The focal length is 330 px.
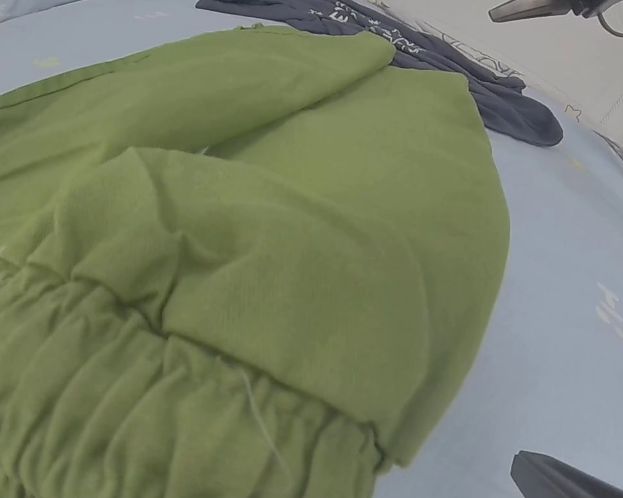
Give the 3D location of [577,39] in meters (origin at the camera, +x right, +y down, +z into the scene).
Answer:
(0.569, -0.504, 0.547)

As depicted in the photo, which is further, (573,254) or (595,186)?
(595,186)

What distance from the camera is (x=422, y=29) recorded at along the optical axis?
0.779 meters

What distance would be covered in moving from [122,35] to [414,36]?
49.8 centimetres

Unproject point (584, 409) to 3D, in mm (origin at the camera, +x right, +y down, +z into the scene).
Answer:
(145, 82, 127)

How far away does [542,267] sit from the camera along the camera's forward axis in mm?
201

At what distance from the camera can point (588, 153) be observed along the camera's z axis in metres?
0.460

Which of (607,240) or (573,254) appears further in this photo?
(607,240)

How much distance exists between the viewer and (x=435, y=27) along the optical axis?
2.531 ft

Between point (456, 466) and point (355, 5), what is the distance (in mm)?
809

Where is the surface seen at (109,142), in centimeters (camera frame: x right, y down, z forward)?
(-8.2, -4.5, 12.6)

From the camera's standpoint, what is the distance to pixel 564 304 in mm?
179

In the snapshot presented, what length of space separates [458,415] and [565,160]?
44.5 cm

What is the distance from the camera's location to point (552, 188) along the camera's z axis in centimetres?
30.4

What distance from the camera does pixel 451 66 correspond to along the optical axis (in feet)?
1.500

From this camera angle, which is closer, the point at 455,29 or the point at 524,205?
the point at 524,205

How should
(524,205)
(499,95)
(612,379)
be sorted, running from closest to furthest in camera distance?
(612,379)
(524,205)
(499,95)

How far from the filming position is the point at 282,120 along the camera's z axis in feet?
0.720

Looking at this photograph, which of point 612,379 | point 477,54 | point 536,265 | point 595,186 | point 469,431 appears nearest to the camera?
point 469,431

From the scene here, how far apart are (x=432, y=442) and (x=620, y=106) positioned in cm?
87.1

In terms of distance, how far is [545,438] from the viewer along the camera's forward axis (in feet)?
0.371

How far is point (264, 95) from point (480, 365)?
0.192 metres

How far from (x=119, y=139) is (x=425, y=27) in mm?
915
